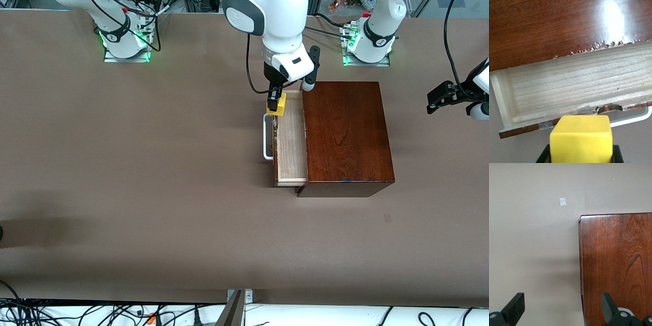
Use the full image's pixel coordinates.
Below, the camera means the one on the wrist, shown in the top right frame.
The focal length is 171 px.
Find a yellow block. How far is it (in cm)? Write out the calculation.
Position in the image: (581, 151)
Edges: (550, 152), (612, 152)
Size in the image = 612 - 550 = 62 px
Real size ≈ 5.0 cm
Distance = focal length × real size / size in the image = 171 × 5.0 / 62 = 13.8 cm
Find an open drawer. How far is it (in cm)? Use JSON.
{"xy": [594, 87], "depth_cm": 31.1}
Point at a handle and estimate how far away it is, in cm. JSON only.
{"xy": [631, 118], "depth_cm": 34.6}
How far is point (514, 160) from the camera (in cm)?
42.2
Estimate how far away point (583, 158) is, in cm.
13.5
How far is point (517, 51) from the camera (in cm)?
21.1
